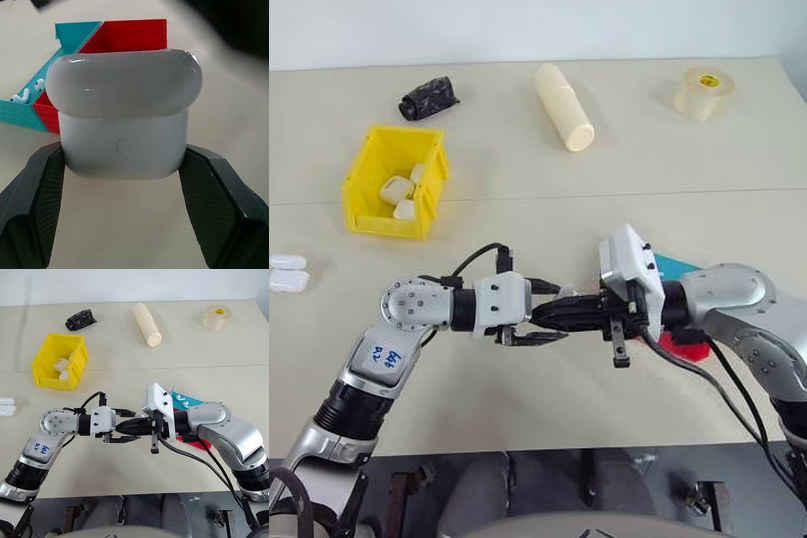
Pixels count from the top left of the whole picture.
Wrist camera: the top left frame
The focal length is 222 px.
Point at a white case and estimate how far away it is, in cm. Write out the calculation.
Position in the image: (125, 118)
Endpoints: (59, 119), (188, 112)
Size in pixels = sqrt((188 - 59)**2 + (119 - 112)**2) = 129 px
Real size ~ 5.0 cm
Depth = focal length * real size / size in pixels = 222 * 5.0 / 129 = 8.6 cm
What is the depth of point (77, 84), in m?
0.08
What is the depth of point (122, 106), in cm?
7.7
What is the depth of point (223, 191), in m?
0.06
